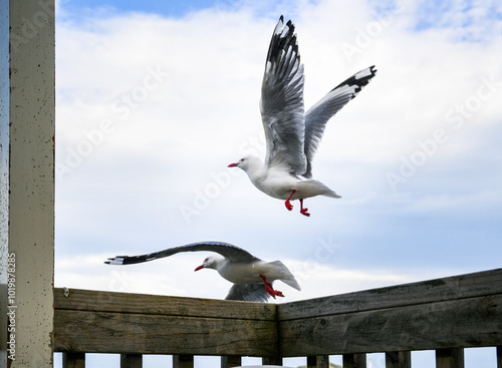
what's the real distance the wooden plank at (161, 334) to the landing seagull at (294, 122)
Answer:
About 857 millimeters apart.
